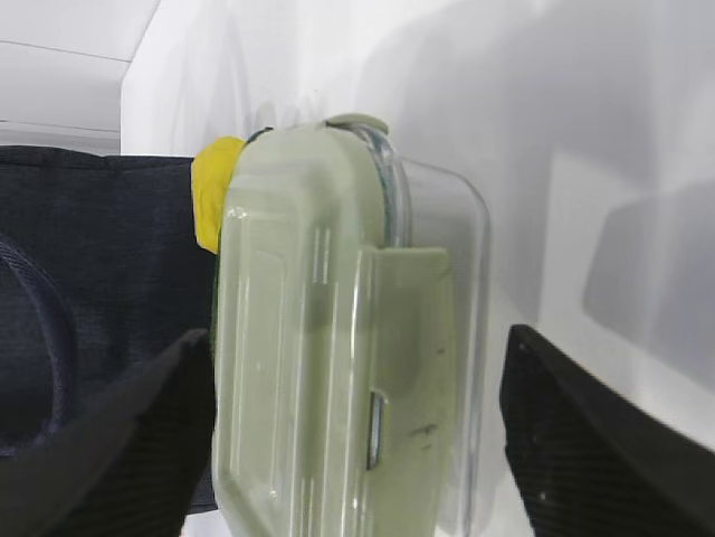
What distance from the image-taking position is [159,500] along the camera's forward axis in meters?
0.090

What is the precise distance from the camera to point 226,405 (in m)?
0.195

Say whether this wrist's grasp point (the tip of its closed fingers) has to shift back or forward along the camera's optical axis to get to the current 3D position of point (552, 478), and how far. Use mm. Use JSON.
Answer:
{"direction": "back", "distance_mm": 28}

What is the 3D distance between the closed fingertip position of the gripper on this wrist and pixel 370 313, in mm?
12

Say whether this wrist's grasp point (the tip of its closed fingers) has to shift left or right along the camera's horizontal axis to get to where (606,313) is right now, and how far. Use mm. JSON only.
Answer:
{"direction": "right", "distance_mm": 62}

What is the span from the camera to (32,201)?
0.325m

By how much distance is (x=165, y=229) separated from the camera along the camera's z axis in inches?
13.90

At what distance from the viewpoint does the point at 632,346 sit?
13.0cm

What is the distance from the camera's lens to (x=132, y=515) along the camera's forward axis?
7.9 cm

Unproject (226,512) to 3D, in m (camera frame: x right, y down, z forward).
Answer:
(-0.046, 0.091, 0.191)

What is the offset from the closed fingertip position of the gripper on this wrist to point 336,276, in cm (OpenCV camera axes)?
(-0.4, -1.9, 0.8)

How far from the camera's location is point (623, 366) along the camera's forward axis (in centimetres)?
13.2

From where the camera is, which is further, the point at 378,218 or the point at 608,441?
the point at 378,218

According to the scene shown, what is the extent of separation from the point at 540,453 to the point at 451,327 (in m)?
0.044

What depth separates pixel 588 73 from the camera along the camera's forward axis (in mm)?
142

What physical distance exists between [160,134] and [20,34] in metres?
0.236

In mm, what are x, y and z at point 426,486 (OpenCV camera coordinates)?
(16, 58, 135)

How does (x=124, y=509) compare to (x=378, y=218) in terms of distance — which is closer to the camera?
(x=124, y=509)

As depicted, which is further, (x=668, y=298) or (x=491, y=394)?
(x=491, y=394)

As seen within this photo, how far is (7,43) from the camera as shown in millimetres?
683

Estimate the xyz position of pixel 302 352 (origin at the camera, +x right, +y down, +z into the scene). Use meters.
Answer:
(-0.014, 0.026, 0.137)

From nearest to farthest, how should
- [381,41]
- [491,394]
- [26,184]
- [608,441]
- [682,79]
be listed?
1. [608,441]
2. [682,79]
3. [491,394]
4. [381,41]
5. [26,184]

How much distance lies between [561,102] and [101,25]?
65.3cm

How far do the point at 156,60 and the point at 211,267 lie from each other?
0.362 metres

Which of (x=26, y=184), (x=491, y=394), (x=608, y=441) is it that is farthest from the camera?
(x=26, y=184)

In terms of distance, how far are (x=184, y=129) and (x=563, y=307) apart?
0.442 meters

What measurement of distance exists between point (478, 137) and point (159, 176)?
25.8 cm
